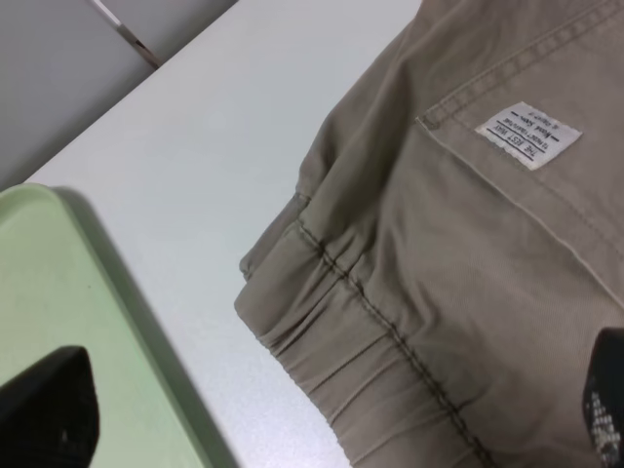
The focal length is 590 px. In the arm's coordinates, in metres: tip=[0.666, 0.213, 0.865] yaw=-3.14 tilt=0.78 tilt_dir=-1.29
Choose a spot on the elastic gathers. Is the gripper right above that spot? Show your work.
Elastic gathers: at (370, 323)
Where the gripper would land: (394, 408)
Gap right in the image ≈ -0.008 m
Gap up in the image ≈ 0.031 m
Image right, in the arm's axes = (cos(yaw), sin(yaw)) = (cos(-3.14), sin(-3.14)) = (-1.000, -0.002)
Image up, in the arm's axes = (-sin(yaw), cos(yaw)) = (0.002, -1.000)
Move = gap right · image right + gap up · image up = -0.008 · (-1.000, -0.002) + 0.031 · (0.002, -1.000) = (0.008, -0.031) m
Goal = tip + move = (0.666, 0.213) + (0.008, -0.031) = (0.674, 0.182) m
Distance to move = √(0.008² + (-0.031)²) = 0.032 m
Lined up (within 0.02 m)? 0.032 ≥ 0.02, so no
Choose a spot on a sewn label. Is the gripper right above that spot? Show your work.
Sewn label: at (526, 132)
Where the gripper would land: (394, 408)
Gap right in the image ≈ 0.055 m
Gap up in the image ≈ 0.101 m
Image right, in the arm's axes = (cos(yaw), sin(yaw)) = (cos(-3.14), sin(-3.14)) = (-1.000, -0.002)
Image up, in the arm's axes = (-sin(yaw), cos(yaw)) = (0.002, -1.000)
Move = gap right · image right + gap up · image up = 0.055 · (-1.000, -0.002) + 0.101 · (0.002, -1.000) = (-0.055, -0.101) m
Goal = tip + move = (0.666, 0.213) + (-0.055, -0.101) = (0.611, 0.112) m
Distance to move = √((-0.055)² + (-0.101)²) = 0.115 m
Lined up (within 0.02 m)? 0.115 ≥ 0.02, so no
